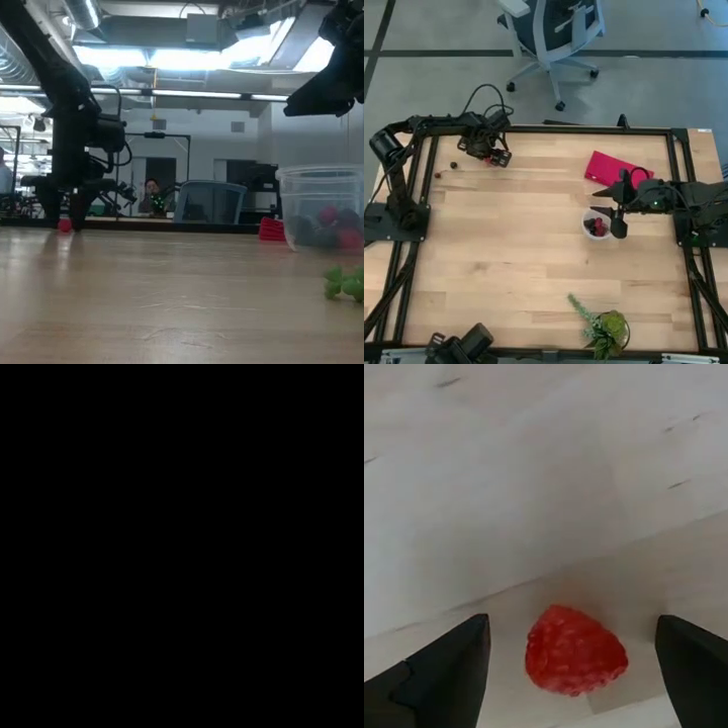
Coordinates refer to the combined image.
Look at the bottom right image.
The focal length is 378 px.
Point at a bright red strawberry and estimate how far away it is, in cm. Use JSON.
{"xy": [575, 650], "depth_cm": 10.0}
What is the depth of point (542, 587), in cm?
11.0
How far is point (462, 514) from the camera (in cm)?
10.6
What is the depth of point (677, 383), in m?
0.095
